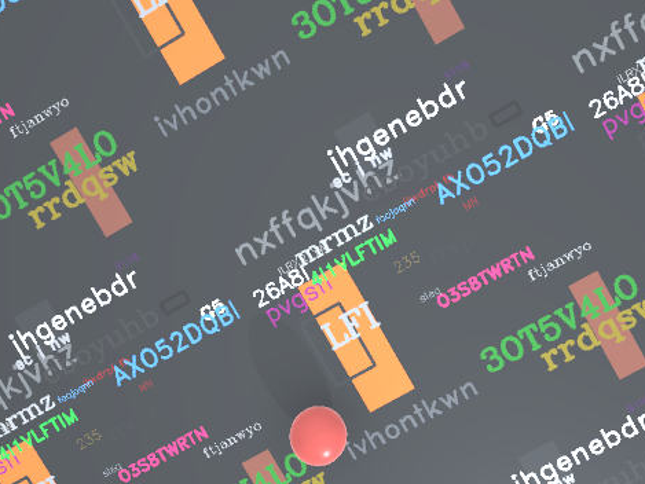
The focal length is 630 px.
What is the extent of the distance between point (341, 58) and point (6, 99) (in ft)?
0.783

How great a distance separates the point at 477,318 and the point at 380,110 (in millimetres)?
161

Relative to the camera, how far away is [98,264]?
46.3 cm

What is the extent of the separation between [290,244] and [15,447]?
10.11 inches

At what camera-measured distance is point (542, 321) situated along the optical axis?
439 mm

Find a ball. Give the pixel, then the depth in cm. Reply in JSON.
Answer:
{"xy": [318, 436], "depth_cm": 42.1}

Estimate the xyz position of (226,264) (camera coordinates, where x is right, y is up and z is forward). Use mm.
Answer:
(-68, -16, 455)

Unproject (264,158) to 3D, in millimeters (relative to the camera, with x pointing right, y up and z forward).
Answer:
(-40, 58, 445)

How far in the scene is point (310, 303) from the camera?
1.483 feet

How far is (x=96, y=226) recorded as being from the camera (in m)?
0.460

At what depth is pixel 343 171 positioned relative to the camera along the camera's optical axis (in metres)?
0.441

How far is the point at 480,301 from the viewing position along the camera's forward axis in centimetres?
44.1

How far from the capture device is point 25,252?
0.467m

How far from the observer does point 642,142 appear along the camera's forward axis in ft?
1.381
